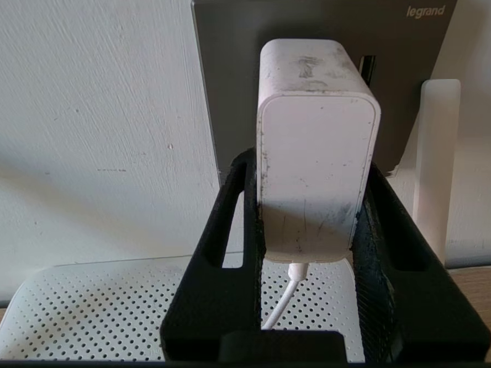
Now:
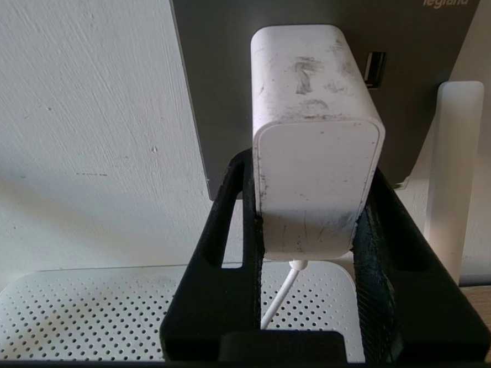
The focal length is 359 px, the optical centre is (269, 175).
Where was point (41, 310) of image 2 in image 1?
[57, 304]
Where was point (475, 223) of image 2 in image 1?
[459, 208]
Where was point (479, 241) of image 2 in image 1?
[463, 226]
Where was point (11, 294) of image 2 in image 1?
[30, 288]
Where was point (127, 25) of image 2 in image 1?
[151, 36]
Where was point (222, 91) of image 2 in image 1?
[235, 92]
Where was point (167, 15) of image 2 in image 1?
[187, 27]
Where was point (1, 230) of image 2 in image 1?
[23, 226]
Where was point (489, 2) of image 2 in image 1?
[462, 12]
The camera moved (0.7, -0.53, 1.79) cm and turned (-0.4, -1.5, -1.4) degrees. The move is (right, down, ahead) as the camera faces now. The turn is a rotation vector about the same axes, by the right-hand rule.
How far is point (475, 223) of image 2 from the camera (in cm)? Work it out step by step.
Same point in image 1: (459, 208)
Lens distortion: small
With the camera's turn undone = (459, 208) rotated by (0.4, 1.5, 1.4) degrees = (470, 211)
Parallax in y = 211 − 223 = -12 px
Pixels from centre = 211 − 175 = 36 px
Depth = (focal length × move down − pixels from centre × move ahead) ÷ parallax = (359 × (-0.53) − 36 × 1.79) ÷ (-12) = (-190.27 − 64.44) ÷ (-12) = -254.71 ÷ (-12) = 21.2 cm
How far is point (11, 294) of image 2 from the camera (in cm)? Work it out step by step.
Same point in image 1: (30, 288)
Lens distortion: small
With the camera's turn undone = (30, 288) rotated by (0.4, 1.5, 1.4) degrees = (41, 278)
Parallax in x = 41 − 11 = 30 px
Pixels from centre = 41 − 269 = -228 px
Depth = (focal length × move right − pixels from centre × move ahead) ÷ parallax = (359 × 0.7 − (-228) × 1.79) ÷ 30 = (251.3 − (-408.12)) ÷ 30 = 659.42 ÷ 30 = 22.0 cm
